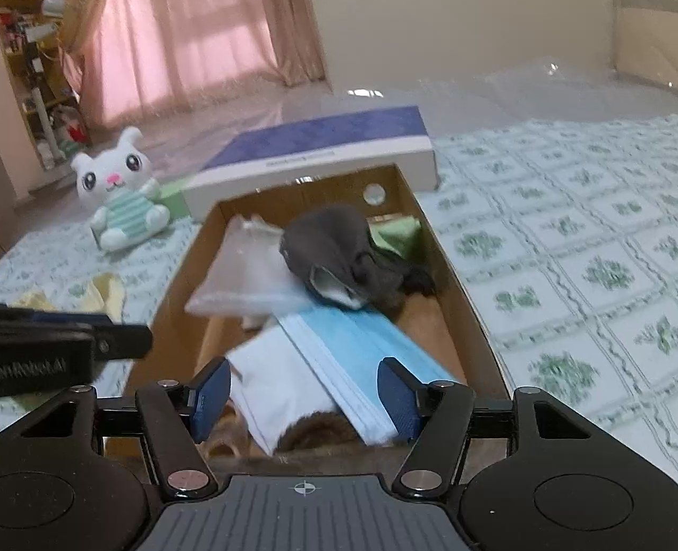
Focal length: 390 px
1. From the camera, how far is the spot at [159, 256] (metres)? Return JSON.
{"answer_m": 0.498}
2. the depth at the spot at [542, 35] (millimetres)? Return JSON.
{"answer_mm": 1144}
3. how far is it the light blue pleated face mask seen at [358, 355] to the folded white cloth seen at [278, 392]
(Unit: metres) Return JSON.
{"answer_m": 0.057}
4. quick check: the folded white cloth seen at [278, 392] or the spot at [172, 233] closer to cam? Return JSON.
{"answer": "folded white cloth seen at [278, 392]"}
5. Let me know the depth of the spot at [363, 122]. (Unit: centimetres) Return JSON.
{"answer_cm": 61.9}
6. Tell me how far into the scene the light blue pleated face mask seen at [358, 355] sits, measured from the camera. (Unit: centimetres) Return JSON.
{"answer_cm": 25.3}
